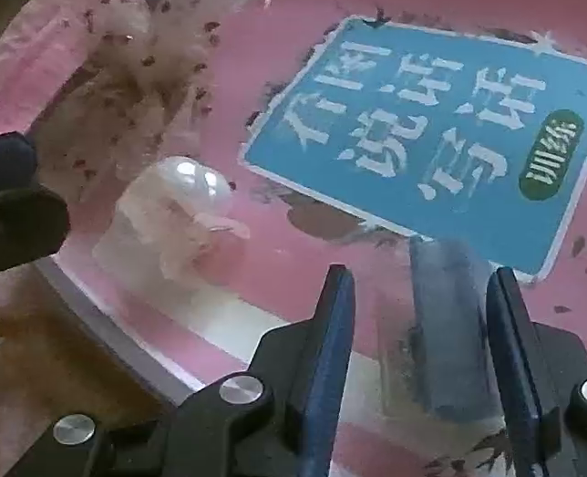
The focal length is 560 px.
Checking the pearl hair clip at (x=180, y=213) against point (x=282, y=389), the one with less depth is point (x=282, y=389).
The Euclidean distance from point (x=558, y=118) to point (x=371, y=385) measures 102 mm.
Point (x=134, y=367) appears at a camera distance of 146 mm.
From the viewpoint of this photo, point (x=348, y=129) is 197 mm away.
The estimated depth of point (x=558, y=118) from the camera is 162 mm.
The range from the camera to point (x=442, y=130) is 179 mm.
